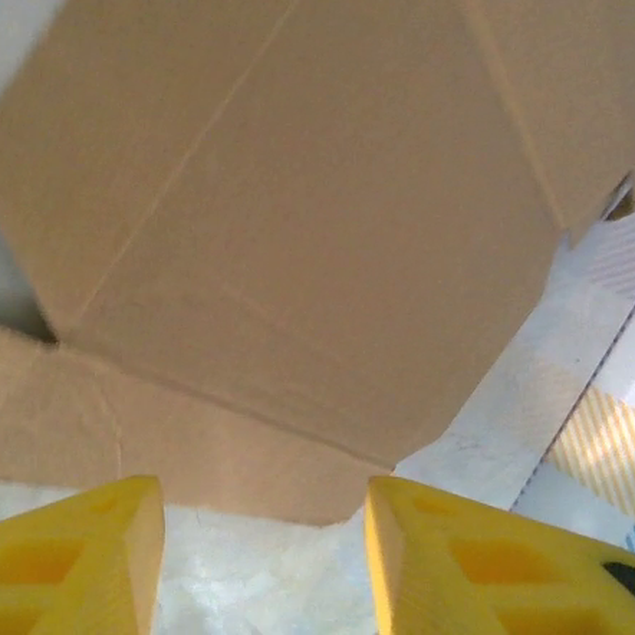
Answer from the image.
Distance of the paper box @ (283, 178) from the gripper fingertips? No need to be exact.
Roughly 9 centimetres.

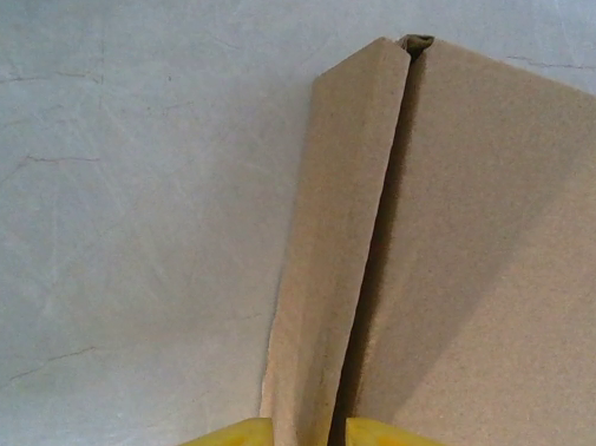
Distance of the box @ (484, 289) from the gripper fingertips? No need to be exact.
Roughly 5 centimetres.

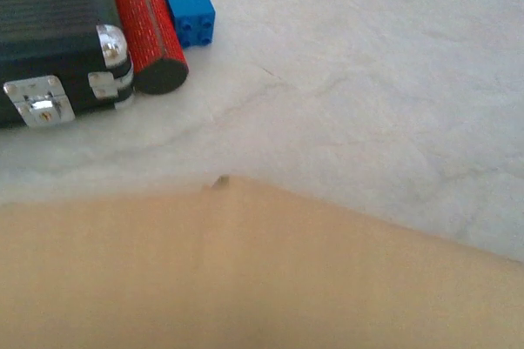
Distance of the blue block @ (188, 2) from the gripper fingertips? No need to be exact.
Roughly 22 centimetres.

